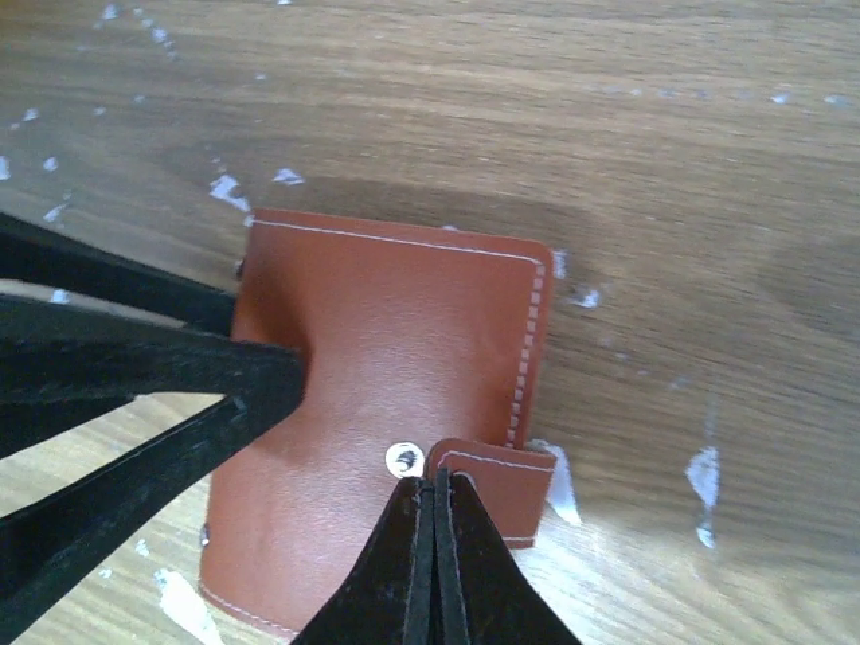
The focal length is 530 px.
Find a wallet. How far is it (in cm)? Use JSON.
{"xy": [413, 325], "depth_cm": 11.5}
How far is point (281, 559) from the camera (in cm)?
12.0
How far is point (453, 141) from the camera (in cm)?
13.1
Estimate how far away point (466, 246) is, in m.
0.112
